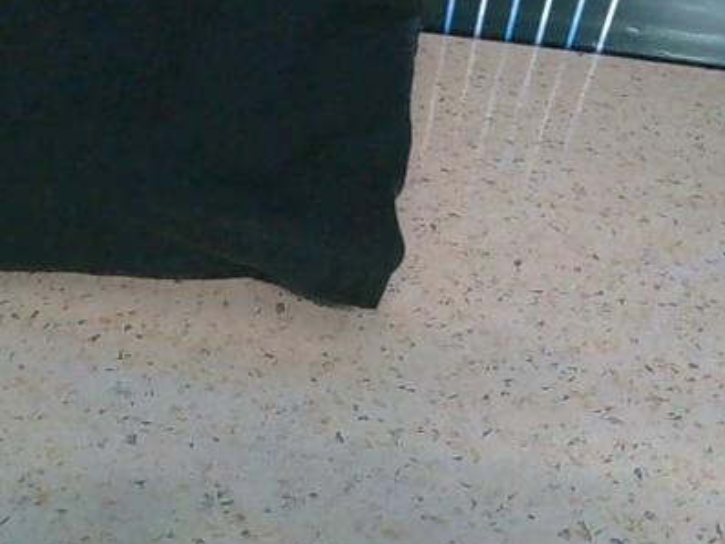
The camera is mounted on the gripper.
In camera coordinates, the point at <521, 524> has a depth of 19 centimetres.
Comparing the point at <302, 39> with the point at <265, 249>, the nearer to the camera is the point at <265, 249>.
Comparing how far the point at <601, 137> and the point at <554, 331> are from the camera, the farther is the point at <601, 137>.
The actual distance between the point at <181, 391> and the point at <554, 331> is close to 13 centimetres.
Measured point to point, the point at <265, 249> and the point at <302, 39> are 15 centimetres apart.
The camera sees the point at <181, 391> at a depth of 22 centimetres.
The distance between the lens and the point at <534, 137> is 35 centimetres.
